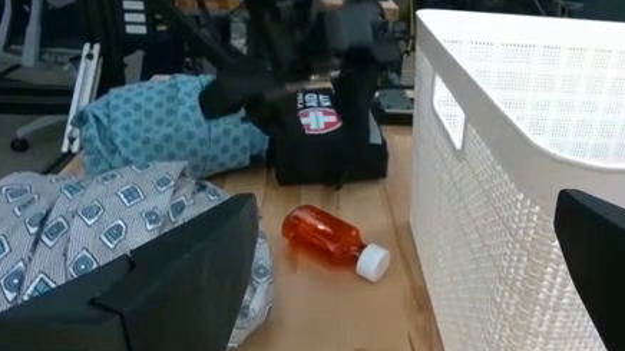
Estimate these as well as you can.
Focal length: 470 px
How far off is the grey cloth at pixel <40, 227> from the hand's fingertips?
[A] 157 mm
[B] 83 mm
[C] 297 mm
[C]
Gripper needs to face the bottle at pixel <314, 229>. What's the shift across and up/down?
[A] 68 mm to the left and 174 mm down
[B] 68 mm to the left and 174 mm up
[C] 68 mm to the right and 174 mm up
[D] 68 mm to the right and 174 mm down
[A]
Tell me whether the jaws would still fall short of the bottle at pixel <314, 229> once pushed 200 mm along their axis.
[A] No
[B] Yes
[B]
